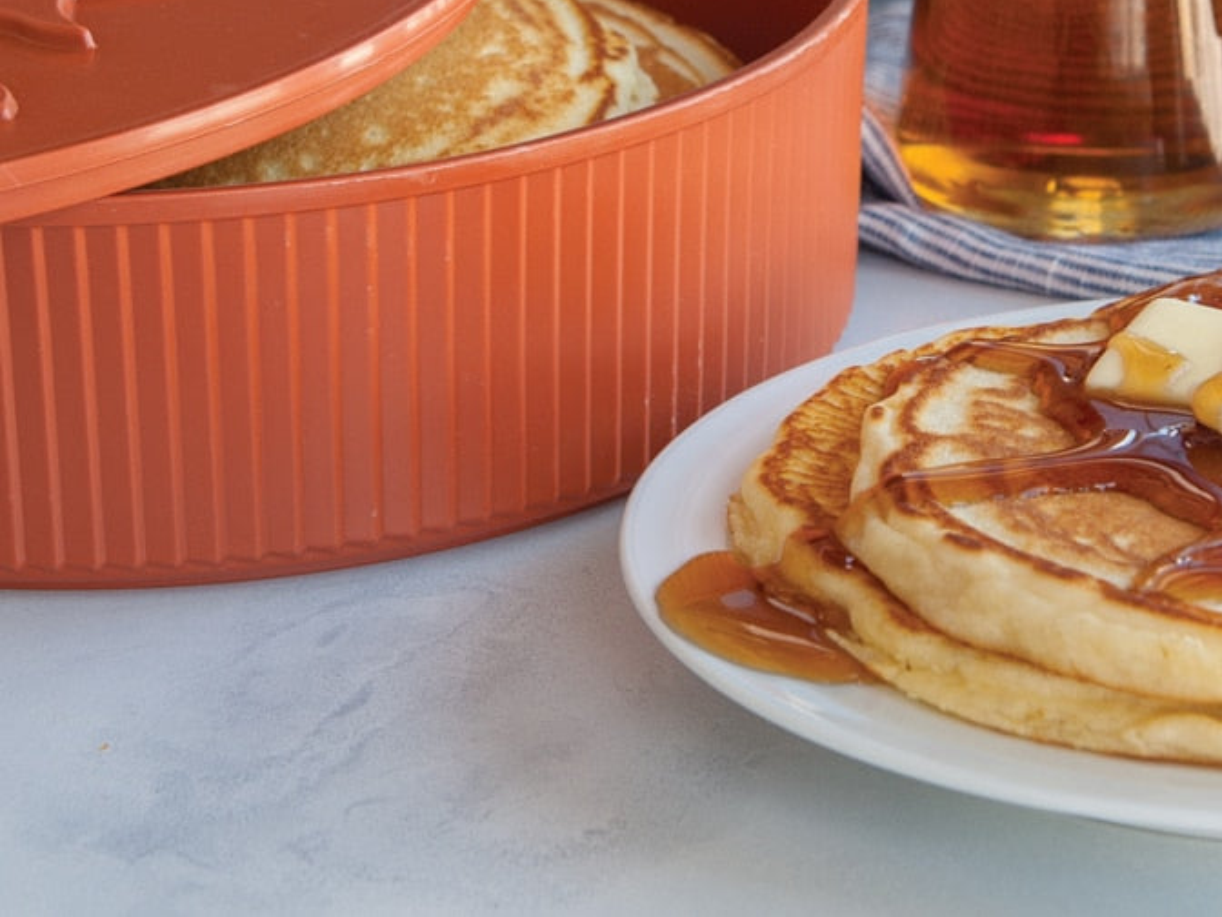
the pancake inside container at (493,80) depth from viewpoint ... 73 centimetres
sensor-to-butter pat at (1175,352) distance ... 66 centimetres
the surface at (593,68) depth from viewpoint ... 74 centimetres
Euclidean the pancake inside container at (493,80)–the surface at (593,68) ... 2 centimetres
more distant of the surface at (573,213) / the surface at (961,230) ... the surface at (961,230)
